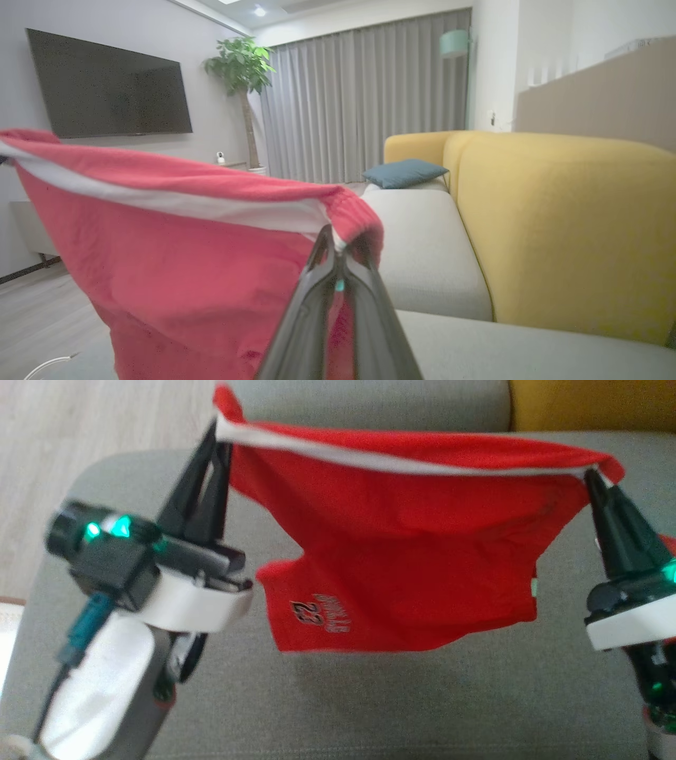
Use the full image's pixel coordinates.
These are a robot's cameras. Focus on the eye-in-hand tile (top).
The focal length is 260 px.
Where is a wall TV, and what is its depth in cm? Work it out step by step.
Pixel: (108, 87)
Edge pixels: (108, 46), (111, 135)
Span in pixels = √((111 - 108)² + (135 - 46)²) = 89 px
Real span ≈ 73.5 cm
Depth = focal length × real span / span in pixels = 260 × 73.5 / 89 = 214.7 cm
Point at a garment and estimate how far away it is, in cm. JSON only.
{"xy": [184, 263], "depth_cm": 13.1}
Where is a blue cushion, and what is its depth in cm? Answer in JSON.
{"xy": [403, 173], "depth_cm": 175.9}
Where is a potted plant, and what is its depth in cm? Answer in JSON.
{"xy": [240, 68], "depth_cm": 317.0}
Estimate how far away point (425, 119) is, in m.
3.499
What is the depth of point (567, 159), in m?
0.477
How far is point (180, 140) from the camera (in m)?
2.782
